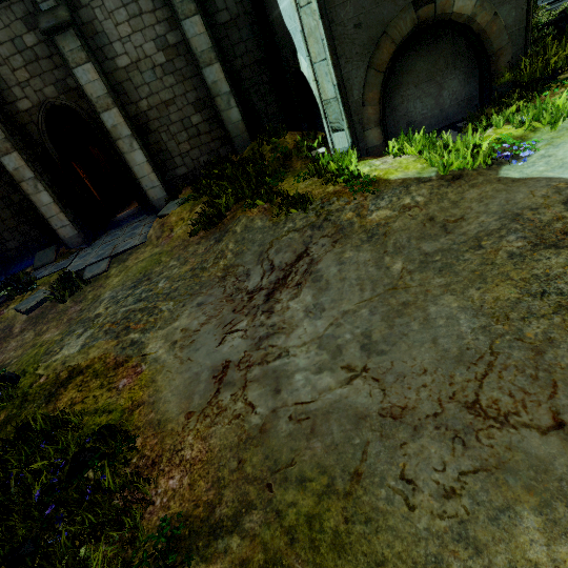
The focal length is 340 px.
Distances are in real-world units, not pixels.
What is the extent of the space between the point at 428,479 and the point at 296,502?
109 cm

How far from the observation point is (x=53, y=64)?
10.4 m

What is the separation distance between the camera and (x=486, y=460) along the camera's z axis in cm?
242

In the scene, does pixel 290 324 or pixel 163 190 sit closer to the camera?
pixel 290 324

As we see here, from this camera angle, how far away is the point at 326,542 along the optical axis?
240 cm

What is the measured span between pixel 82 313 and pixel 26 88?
291 inches

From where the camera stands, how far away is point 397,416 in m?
2.96

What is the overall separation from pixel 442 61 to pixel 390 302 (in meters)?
6.60

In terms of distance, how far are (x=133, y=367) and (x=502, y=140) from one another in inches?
298

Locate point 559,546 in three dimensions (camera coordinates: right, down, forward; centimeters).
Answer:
(174, 166, 195)

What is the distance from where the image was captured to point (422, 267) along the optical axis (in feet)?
14.8

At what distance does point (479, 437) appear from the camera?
256 centimetres

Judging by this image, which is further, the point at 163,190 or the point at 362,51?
the point at 163,190

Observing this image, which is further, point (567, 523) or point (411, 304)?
point (411, 304)

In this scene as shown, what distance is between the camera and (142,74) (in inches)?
423

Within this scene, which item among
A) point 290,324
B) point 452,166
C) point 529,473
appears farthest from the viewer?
point 452,166

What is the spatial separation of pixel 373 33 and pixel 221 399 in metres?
7.43

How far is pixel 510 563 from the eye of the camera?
198cm

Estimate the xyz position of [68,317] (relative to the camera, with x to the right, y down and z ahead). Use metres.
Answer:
(-5.02, 0.81, 8.16)

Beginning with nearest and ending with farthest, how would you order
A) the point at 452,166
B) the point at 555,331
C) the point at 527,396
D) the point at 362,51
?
1. the point at 527,396
2. the point at 555,331
3. the point at 452,166
4. the point at 362,51

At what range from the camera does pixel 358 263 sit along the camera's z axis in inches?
202

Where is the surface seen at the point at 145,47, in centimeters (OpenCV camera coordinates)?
(-400, -686, 1049)

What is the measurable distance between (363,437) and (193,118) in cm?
1141
